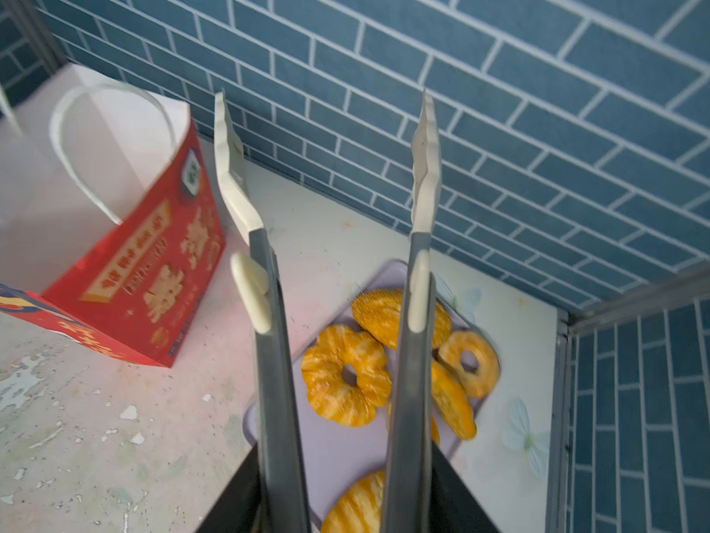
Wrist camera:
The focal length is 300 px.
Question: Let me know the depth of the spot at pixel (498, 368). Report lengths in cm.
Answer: ~51.5 centimetres

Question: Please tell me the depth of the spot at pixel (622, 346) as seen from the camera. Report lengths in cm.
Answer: ~56.6 centimetres

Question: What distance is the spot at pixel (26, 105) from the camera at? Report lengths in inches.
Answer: ~10.1 inches

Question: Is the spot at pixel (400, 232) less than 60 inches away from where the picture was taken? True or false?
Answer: true

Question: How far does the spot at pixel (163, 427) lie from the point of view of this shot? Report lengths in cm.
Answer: ~39.4 centimetres

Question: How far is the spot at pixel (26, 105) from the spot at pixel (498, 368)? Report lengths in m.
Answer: ~0.661 metres

